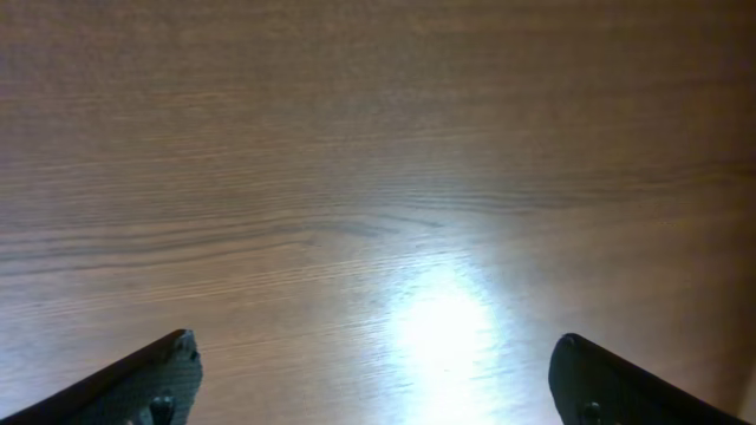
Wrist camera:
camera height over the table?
About 25.5 cm
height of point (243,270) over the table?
About 0.0 cm
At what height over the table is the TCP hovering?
About 17.7 cm
